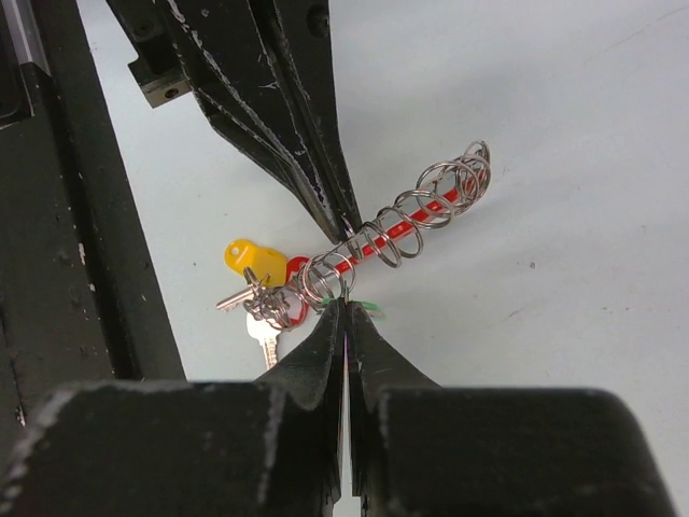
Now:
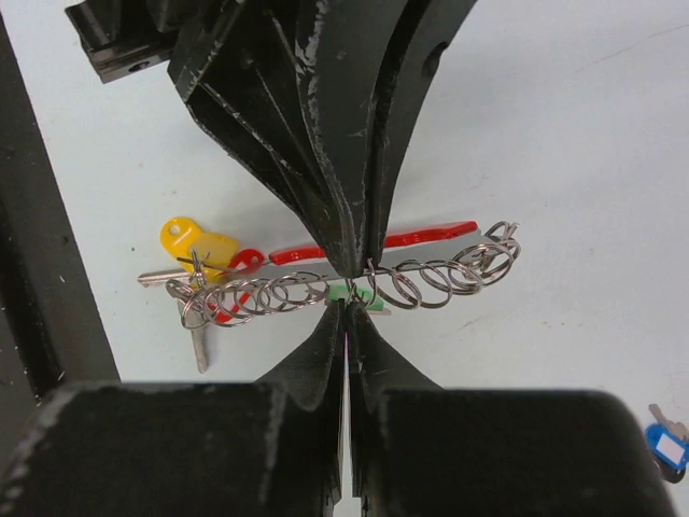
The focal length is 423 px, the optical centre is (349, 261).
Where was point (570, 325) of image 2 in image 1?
[636, 309]
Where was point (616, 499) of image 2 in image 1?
on the gripper
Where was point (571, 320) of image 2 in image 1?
[636, 303]
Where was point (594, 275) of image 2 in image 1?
[654, 253]
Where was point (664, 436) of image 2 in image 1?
out of view
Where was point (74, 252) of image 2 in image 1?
[152, 274]
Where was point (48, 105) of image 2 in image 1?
[135, 164]
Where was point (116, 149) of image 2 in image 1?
[182, 188]
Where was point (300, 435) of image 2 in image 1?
on the gripper
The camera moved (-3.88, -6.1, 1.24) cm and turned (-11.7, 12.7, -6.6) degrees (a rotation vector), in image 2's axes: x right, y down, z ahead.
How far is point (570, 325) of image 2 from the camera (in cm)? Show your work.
In image 1: (636, 309)
Lens distortion: small
With the camera's turn undone = (636, 309) rotated by (11.7, -12.7, 6.6) degrees = (512, 246)
Disparity in y = 246 − 325 = -79 px
Pixels from centre = 246 − 261 = -15 px
Depth = (focal length × move down − pixels from centre × move ahead) ÷ disparity = (423 × (-6.1) − (-15) × 1.24) ÷ (-79) = (-2580.3 − (-18.6)) ÷ (-79) = -2561.7 ÷ (-79) = 32.4 cm
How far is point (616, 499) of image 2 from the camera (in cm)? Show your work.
In image 1: it moves with the camera, so can't triangulate
Depth by eye ≈ 2.9 cm
